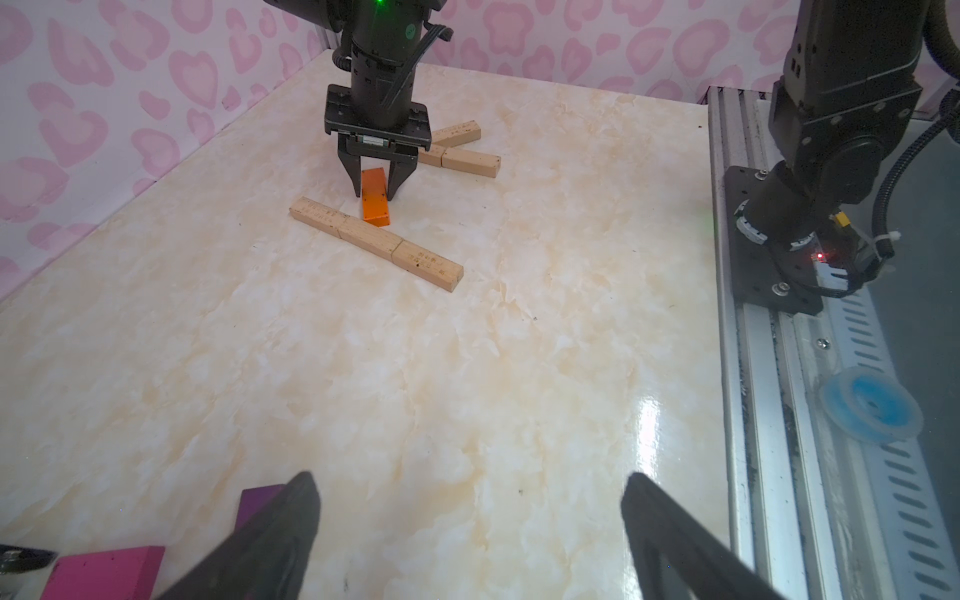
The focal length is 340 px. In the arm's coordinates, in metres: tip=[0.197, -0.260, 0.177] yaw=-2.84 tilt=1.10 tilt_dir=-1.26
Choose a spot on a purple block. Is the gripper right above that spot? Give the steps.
Purple block: at (248, 501)
Where the gripper would land: (478, 531)
Error right in the picture ≈ -0.162 m
Error up in the picture ≈ 0.018 m
Picture right, in the arm's axes = (cos(yaw), sin(yaw)) = (cos(-2.84), sin(-2.84)) = (-0.955, -0.297)
Picture up, in the arm's axes = (-sin(yaw), cos(yaw)) = (0.297, -0.955)
Move = error right × picture right + error up × picture up = -0.162 × (-0.955, -0.297) + 0.018 × (0.297, -0.955) = (0.160, 0.031) m
Target = tip + move = (0.197, -0.260) + (0.160, 0.031) = (0.357, -0.229) m
Length of the move = √(0.160² + 0.031²) = 0.163 m
Lined up (within 0.02 m)? 0.163 ≥ 0.02, so no
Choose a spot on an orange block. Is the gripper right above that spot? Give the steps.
Orange block: at (371, 178)
Where the gripper would land: (478, 531)
Error right in the picture ≈ -0.128 m
Error up in the picture ≈ 0.354 m
Picture right, in the arm's axes = (cos(yaw), sin(yaw)) = (cos(-2.84), sin(-2.84)) = (-0.955, -0.297)
Picture up, in the arm's axes = (-sin(yaw), cos(yaw)) = (0.297, -0.955)
Move = error right × picture right + error up × picture up = -0.128 × (-0.955, -0.297) + 0.354 × (0.297, -0.955) = (0.227, -0.300) m
Target = tip + move = (0.197, -0.260) + (0.227, -0.300) = (0.424, -0.560) m
Length of the move = √(0.227² + (-0.300)²) = 0.376 m
Lined up (within 0.02 m)? 0.376 ≥ 0.02, so no
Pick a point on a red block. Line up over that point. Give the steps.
Red block: at (118, 573)
Where the gripper would land: (478, 531)
Error right in the picture ≈ -0.235 m
Error up in the picture ≈ -0.020 m
Picture right, in the arm's axes = (cos(yaw), sin(yaw)) = (cos(-2.84), sin(-2.84)) = (-0.955, -0.297)
Picture up, in the arm's axes = (-sin(yaw), cos(yaw)) = (0.297, -0.955)
Move = error right × picture right + error up × picture up = -0.235 × (-0.955, -0.297) + (-0.020) × (0.297, -0.955) = (0.218, 0.089) m
Target = tip + move = (0.197, -0.260) + (0.218, 0.089) = (0.415, -0.171) m
Length of the move = √(0.218² + 0.089²) = 0.235 m
Lined up to begin with (within 0.02 m)? 0.235 ≥ 0.02, so no
